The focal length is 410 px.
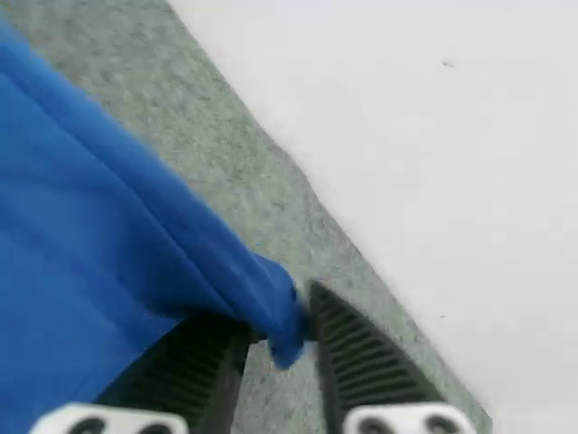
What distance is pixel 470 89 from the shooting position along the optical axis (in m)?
0.24

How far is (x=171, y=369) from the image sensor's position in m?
0.09

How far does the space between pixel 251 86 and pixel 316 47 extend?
0.184 ft

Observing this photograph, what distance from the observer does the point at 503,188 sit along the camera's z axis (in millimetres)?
275

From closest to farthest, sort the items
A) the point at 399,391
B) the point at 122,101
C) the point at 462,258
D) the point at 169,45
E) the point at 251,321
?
the point at 399,391, the point at 251,321, the point at 122,101, the point at 169,45, the point at 462,258

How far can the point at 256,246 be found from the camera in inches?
10.65

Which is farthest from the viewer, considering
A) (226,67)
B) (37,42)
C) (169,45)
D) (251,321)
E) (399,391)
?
(226,67)

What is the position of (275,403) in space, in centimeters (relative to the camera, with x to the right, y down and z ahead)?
(-1.4, 11.7, 25.7)

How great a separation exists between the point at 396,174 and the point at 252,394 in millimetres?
178

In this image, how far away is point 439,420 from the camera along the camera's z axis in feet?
0.25

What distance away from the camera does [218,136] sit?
26.6 centimetres

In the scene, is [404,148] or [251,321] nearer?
[251,321]

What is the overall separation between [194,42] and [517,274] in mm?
295

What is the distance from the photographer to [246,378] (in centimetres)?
24.4

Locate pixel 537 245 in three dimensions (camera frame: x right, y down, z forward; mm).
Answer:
(174, 20, 297)

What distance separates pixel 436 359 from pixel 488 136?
0.857 feet

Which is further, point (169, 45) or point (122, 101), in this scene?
point (169, 45)

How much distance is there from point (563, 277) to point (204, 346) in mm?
307

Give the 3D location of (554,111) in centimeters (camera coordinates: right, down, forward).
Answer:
(14.3, -5.9, 22.9)

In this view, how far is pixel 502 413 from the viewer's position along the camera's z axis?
18.74 inches

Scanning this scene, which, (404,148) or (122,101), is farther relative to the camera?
(404,148)

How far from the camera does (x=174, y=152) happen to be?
0.785 ft
